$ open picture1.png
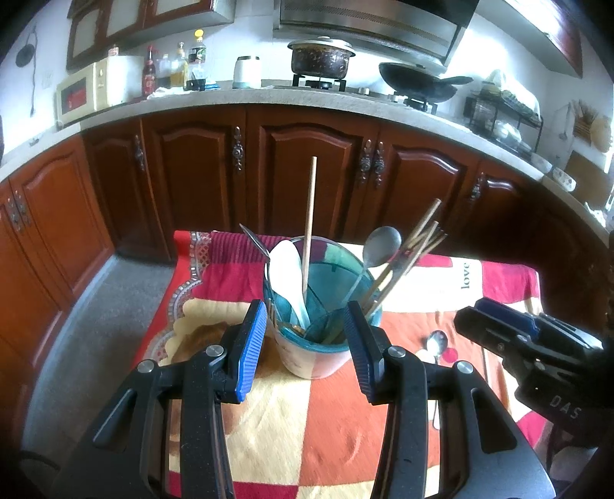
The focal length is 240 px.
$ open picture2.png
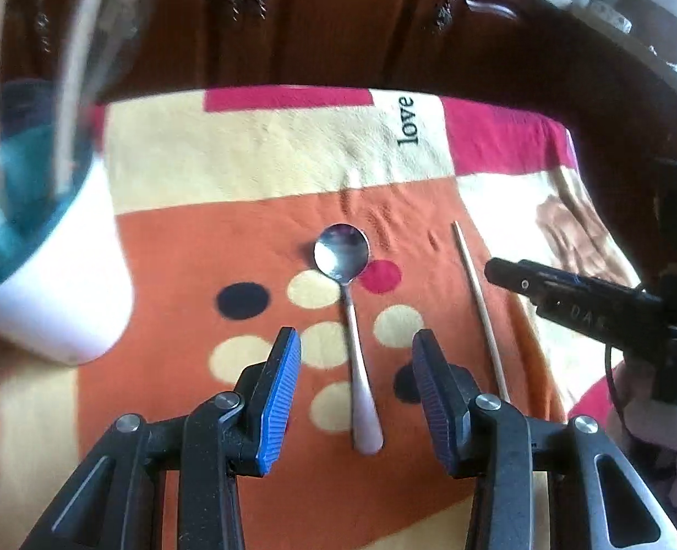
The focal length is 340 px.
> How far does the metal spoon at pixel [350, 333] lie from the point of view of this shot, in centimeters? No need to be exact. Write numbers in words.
Twenty-two centimetres
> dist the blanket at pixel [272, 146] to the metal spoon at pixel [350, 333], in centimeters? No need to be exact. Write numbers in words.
Seventeen centimetres
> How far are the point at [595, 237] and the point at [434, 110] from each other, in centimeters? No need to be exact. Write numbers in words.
Twenty-six centimetres
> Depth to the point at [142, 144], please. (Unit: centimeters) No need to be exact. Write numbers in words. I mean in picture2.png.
Twenty-four centimetres
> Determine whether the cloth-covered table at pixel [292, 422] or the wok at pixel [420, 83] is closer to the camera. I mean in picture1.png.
The cloth-covered table
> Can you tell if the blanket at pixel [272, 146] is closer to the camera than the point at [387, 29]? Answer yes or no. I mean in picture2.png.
Yes
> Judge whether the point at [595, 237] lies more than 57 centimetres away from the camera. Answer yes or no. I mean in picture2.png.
No
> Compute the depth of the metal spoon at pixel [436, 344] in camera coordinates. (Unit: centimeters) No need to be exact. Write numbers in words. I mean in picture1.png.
Thirty-one centimetres
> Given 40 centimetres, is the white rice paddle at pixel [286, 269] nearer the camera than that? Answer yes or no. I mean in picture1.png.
Yes
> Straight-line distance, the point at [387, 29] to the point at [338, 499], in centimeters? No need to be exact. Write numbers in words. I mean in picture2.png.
Seventy-seven centimetres
